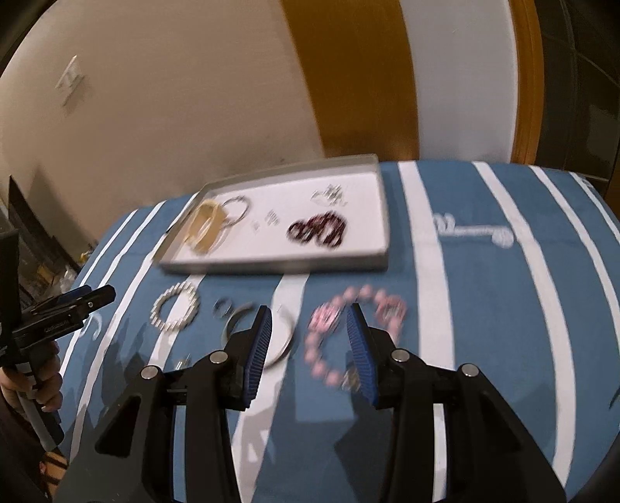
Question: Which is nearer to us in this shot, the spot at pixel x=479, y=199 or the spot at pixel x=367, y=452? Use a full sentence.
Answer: Between the spot at pixel x=367, y=452 and the spot at pixel x=479, y=199, the nearer to the camera turns out to be the spot at pixel x=367, y=452.

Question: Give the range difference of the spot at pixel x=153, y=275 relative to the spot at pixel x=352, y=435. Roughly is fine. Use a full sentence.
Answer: The depth gap between the spot at pixel x=352, y=435 and the farther spot at pixel x=153, y=275 is 7 inches.

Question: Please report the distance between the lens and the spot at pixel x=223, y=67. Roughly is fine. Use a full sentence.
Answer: Seen from the camera, the spot at pixel x=223, y=67 lies at a depth of 12 inches.

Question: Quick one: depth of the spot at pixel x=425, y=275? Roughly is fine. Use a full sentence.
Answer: The spot at pixel x=425, y=275 is at a depth of 8 inches.

